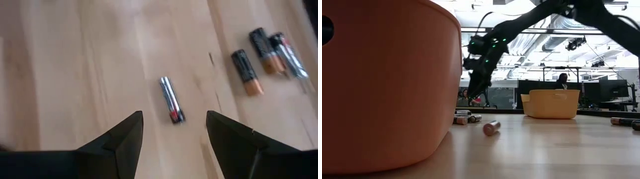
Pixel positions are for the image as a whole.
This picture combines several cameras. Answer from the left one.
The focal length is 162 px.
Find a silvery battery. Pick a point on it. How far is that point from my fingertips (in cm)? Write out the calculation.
Where the fingertips would meet: pixel (177, 116), depth: about 10.9 cm
Silvery battery: pixel (172, 99), depth: about 16.3 cm
Forward = object depth - fingertip depth = 16.3 - 10.9 = 5.4 cm
Right of the fingertips: about 0.0 cm
Down from the fingertips: about -0.8 cm
Distance = sqrt(forward^2 + right^2 + down^2) = sqrt(5.4^2 + 0.0^2 + (-0.8)^2) = 5.5 cm
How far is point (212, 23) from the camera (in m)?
0.182
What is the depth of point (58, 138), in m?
0.184
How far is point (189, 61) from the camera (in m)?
0.179
